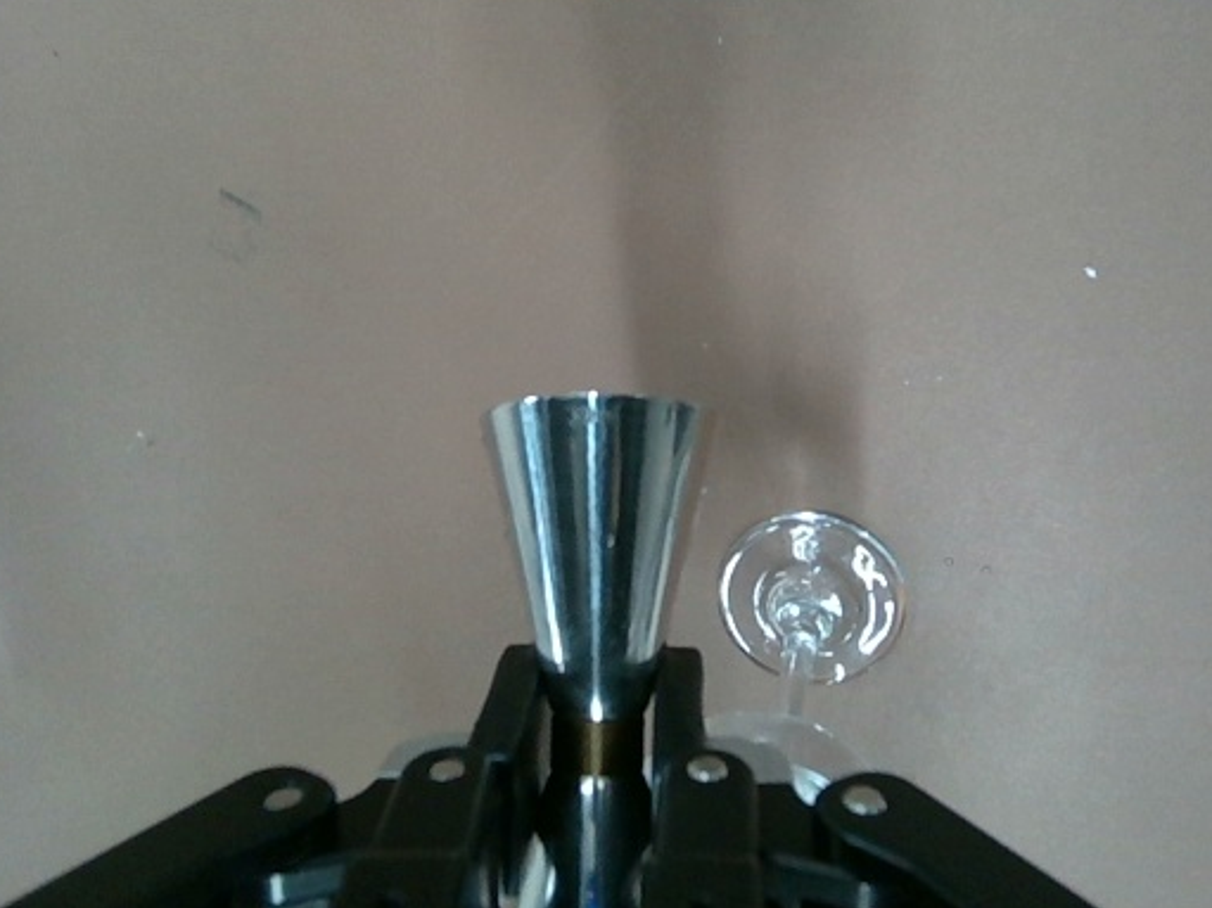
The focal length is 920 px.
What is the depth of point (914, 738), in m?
0.35
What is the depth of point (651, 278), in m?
0.32
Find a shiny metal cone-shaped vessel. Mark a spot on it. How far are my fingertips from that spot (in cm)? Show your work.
Where the fingertips would meet: pixel (599, 739), depth ≈ 16.4 cm
Shiny metal cone-shaped vessel: pixel (598, 465), depth ≈ 13.6 cm
Ahead = object depth − fingertip depth = 13.6 − 16.4 = -2.8 cm
Right of the fingertips ≈ 0.2 cm
Down from the fingertips ≈ -5.1 cm
Straight-line distance = √(ahead² + right² + down²) = √((-2.8)² + 0.2² + (-5.1)²) = 5.8 cm
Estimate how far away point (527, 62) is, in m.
0.31
